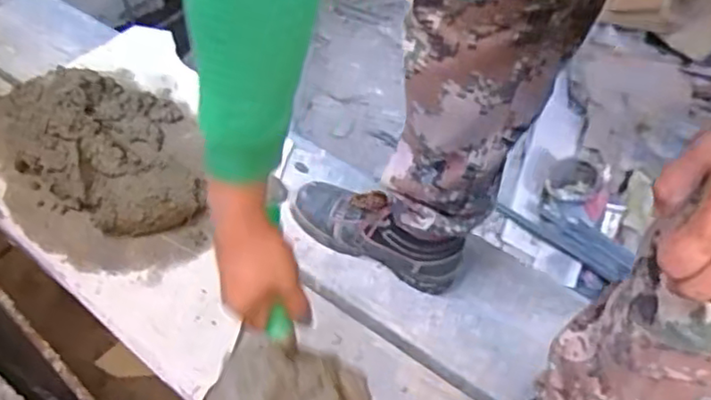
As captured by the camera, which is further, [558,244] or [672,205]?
[558,244]

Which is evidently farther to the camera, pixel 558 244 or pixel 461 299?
pixel 558 244

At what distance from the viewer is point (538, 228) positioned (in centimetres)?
231.1

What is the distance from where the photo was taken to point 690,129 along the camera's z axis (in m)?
2.32

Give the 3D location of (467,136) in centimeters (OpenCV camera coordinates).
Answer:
(11.8, -7.1, 77.7)

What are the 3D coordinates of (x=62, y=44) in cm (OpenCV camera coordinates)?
(-59.9, -32.0, 124.3)

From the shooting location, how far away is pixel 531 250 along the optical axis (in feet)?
7.64

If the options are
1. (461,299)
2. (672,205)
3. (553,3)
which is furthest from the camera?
(461,299)

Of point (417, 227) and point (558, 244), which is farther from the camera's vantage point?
point (558, 244)

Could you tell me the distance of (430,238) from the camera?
91.7cm

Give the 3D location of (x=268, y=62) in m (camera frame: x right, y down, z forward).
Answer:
(-0.069, -0.104, 0.495)

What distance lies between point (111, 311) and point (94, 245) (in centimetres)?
11.7

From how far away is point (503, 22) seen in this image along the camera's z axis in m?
0.66

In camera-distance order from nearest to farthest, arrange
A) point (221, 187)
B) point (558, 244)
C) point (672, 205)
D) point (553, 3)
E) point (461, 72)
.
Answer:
1. point (672, 205)
2. point (221, 187)
3. point (553, 3)
4. point (461, 72)
5. point (558, 244)

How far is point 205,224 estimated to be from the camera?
988 mm

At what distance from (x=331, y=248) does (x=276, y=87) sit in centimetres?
55.1

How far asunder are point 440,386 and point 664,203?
1.676ft

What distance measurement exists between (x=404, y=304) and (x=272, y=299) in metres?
0.45

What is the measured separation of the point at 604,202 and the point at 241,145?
1957 millimetres

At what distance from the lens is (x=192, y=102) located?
3.813 feet

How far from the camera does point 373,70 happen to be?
233.3cm

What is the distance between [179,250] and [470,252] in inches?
17.24

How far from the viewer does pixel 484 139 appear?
76.9 cm
